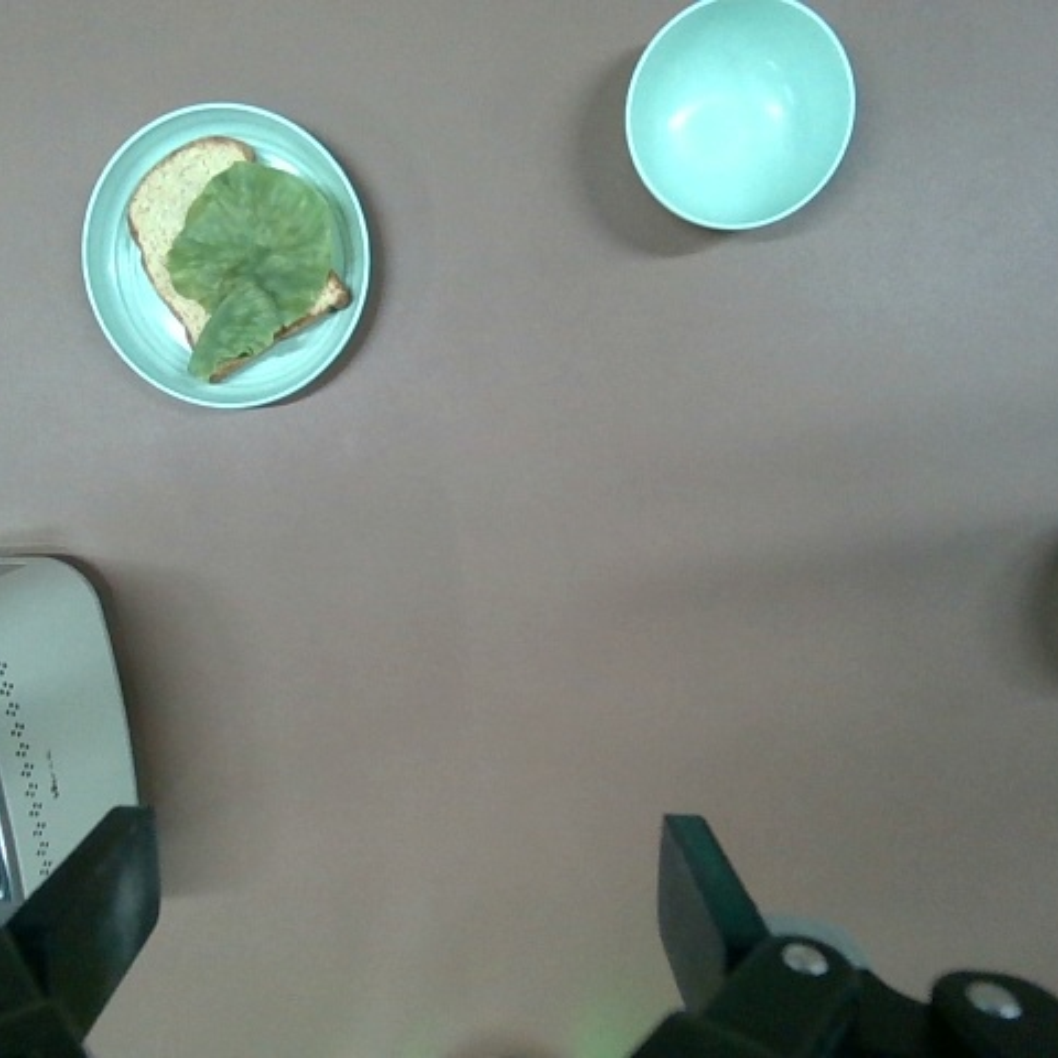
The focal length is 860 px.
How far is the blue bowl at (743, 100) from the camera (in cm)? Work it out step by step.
Real size ≈ 13.5 cm
Opposite edges: (627, 114), (854, 114)
Size in the image = 854 - 627 = 227 px
Depth = focal length * real size / size in the image = 860 * 13.5 / 227 = 51.1 cm
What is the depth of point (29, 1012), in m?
0.09
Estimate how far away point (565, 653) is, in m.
0.63
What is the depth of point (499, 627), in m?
0.63
